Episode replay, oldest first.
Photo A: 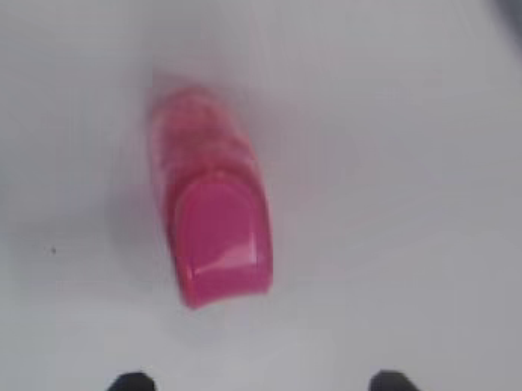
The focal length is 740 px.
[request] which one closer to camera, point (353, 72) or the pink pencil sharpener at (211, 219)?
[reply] the pink pencil sharpener at (211, 219)
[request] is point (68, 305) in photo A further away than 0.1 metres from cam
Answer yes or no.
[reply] yes
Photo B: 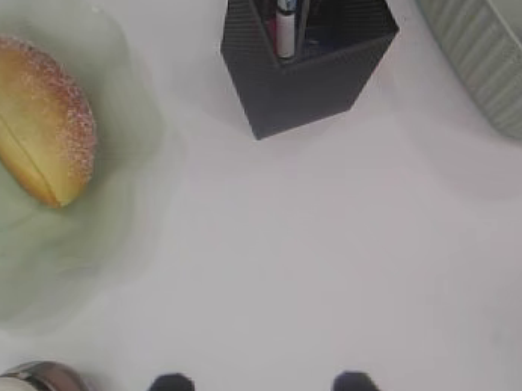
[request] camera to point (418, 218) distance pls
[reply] about 0.497 metres
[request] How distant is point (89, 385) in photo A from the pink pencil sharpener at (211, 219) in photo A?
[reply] about 0.076 metres
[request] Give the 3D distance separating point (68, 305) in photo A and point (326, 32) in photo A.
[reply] about 0.084 metres
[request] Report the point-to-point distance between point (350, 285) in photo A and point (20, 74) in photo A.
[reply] about 0.092 metres
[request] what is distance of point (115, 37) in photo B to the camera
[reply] about 0.456 metres
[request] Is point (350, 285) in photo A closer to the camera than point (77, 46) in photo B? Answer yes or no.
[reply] yes
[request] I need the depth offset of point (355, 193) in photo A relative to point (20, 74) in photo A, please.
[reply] about 0.027 metres
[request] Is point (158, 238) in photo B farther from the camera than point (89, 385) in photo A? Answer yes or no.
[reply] yes
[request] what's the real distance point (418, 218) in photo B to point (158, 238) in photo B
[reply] about 0.173 metres
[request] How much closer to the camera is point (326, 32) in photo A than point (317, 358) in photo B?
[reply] 0.306 metres
